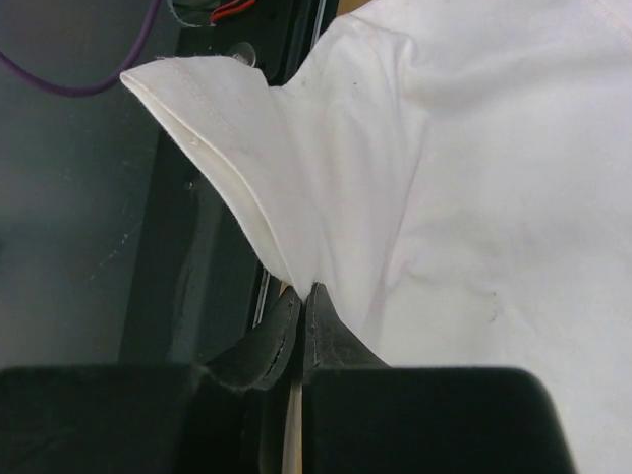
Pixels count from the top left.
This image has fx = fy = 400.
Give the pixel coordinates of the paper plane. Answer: I don't see the paper plane anywhere in the frame.
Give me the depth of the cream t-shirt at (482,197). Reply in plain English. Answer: The depth is 23.1 centimeters.
